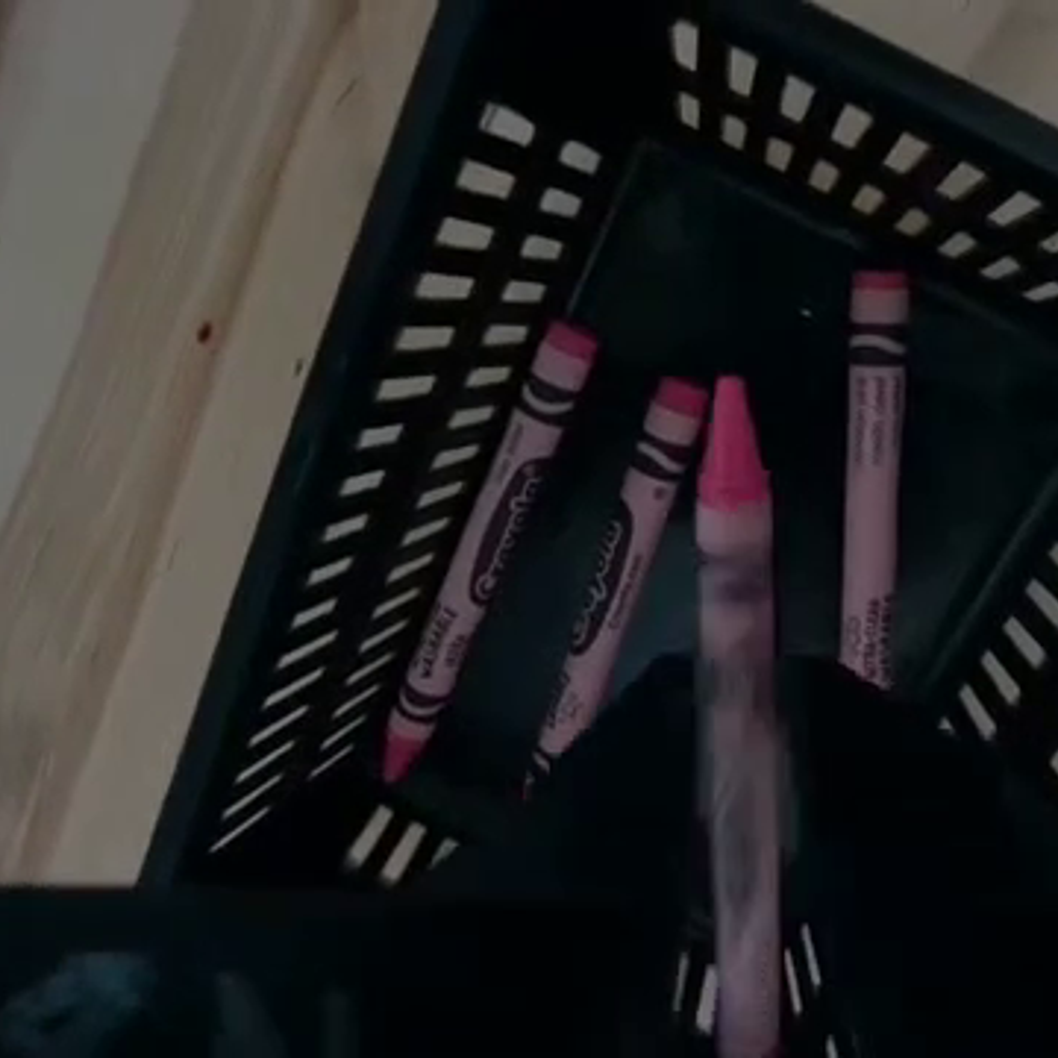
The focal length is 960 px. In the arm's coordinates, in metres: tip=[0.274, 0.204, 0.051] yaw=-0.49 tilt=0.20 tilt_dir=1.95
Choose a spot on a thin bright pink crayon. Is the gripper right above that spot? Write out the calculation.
Thin bright pink crayon: pixel (880, 289)
Going straight down, the gripper lands at: (783, 578)
Error right in the image ~ 0.014 m
Error up in the image ~ 0.047 m
Image right, in the arm's axes = (cos(yaw), sin(yaw)) = (cos(-0.49), sin(-0.49)) = (0.882, -0.471)
Image up, in the arm's axes = (-sin(yaw), cos(yaw)) = (0.471, 0.882)
Move = error right * image right + error up * image up = 0.014 * (0.882, -0.471) + 0.047 * (0.471, 0.882) = (0.034, 0.035) m
New position = tip + move = (0.274, 0.204) + (0.034, 0.035) = (0.308, 0.239) m
Length of the move = sqrt(0.034**2 + 0.035**2) = 0.049 m
Lined up (within 0.02 m)? 0.049 >= 0.02, so no
